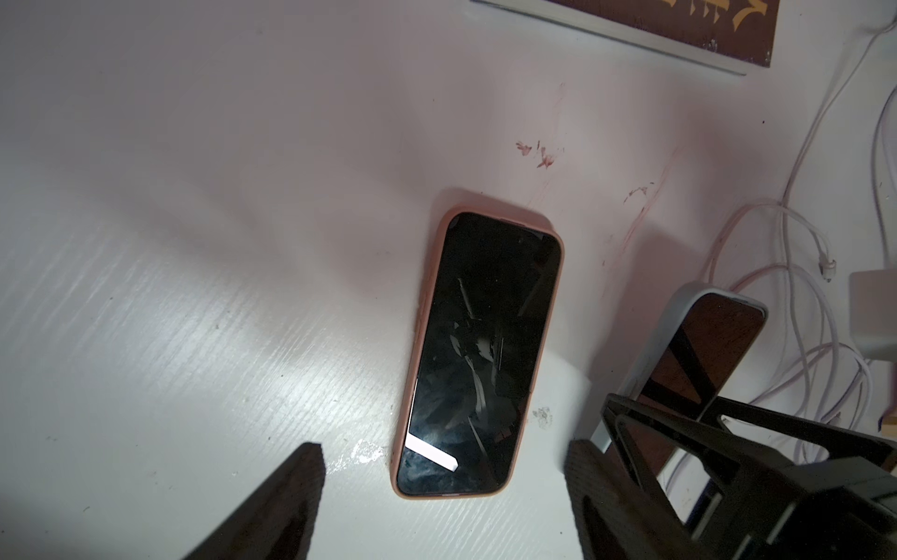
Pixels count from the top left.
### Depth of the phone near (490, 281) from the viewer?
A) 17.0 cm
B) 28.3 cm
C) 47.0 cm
A)

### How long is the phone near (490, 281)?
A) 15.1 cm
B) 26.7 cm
A)

